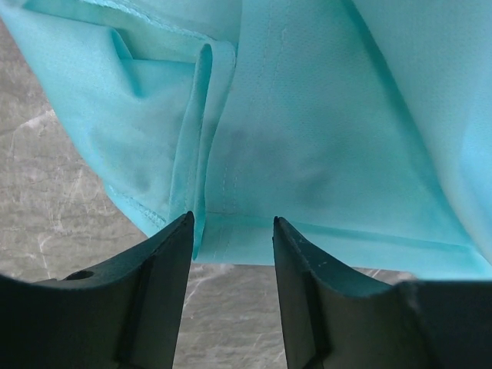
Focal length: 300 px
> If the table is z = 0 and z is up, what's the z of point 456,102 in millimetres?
It's 52 mm up.
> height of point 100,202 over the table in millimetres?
Its height is 0 mm.
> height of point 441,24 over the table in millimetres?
It's 53 mm up.
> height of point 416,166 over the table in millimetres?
Its height is 16 mm.
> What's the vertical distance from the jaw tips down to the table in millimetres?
I'd estimate 27 mm.
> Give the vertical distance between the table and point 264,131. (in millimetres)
It's 16 mm up.
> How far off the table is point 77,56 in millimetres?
It's 26 mm up.
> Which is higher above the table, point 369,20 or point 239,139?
Point 369,20 is higher.
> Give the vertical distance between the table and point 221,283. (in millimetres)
Its height is 0 mm.
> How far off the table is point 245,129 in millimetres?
Its height is 16 mm.
